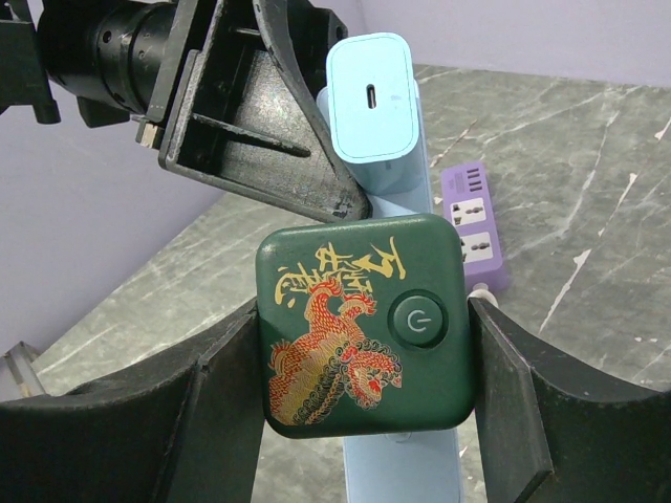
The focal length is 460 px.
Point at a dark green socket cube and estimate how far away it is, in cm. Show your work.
Location: (365, 345)
Endpoints: (356, 222), (372, 432)
Apparent size = √((372 - 356)² + (432 - 222)²) = 211 px
True size ≈ 5.4 cm
Distance from the camera = focal length · true size / apparent size = 460 · 5.4 / 211 = 11.8 cm
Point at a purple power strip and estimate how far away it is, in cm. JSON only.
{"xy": [464, 193], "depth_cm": 48.2}
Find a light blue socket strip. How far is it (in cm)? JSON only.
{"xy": [403, 466], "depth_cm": 15.9}
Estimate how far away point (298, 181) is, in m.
0.181
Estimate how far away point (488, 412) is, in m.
0.115
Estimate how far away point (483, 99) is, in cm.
64.6
